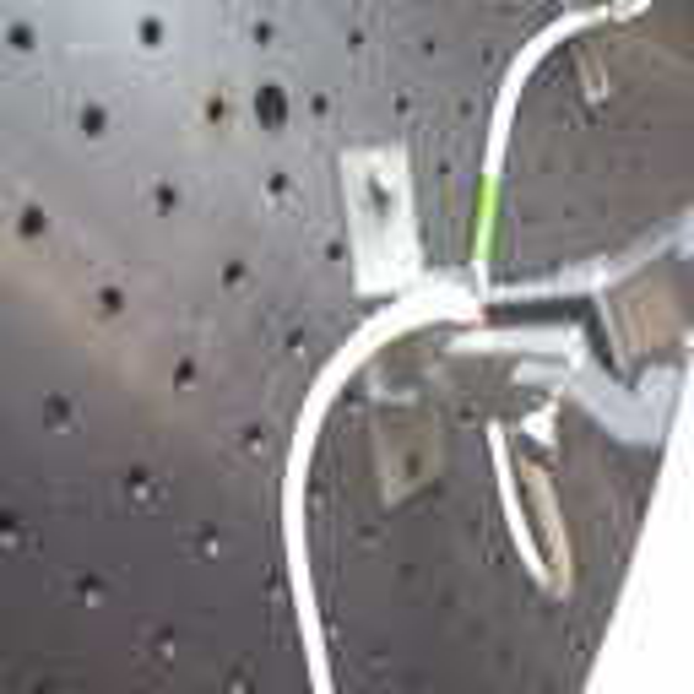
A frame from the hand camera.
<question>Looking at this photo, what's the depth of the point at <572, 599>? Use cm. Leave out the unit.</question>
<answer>26.7</answer>
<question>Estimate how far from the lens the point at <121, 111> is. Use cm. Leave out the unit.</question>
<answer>13.1</answer>
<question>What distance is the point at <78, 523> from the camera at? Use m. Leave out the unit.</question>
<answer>0.127</answer>
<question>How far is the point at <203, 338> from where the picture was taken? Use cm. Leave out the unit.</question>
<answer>14.7</answer>
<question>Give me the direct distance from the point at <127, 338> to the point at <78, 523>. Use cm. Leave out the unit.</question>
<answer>3.7</answer>
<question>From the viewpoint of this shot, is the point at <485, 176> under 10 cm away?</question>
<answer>Nope.</answer>
